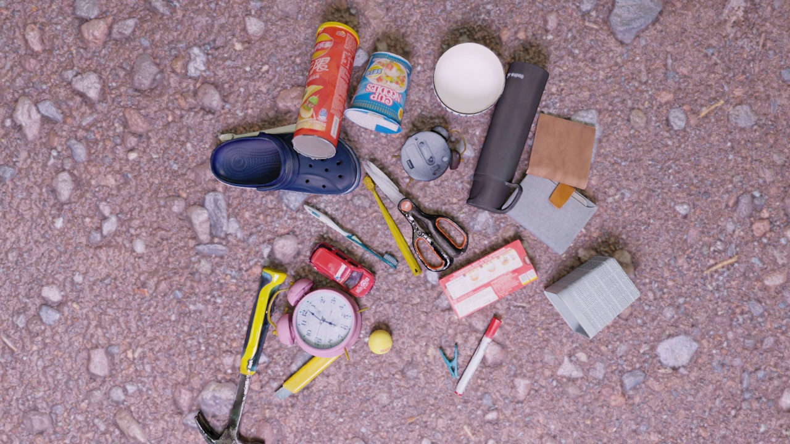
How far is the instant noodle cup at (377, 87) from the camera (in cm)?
92.7
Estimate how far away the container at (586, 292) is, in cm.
92.4
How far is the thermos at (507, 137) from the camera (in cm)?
92.8
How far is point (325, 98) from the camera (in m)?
0.86
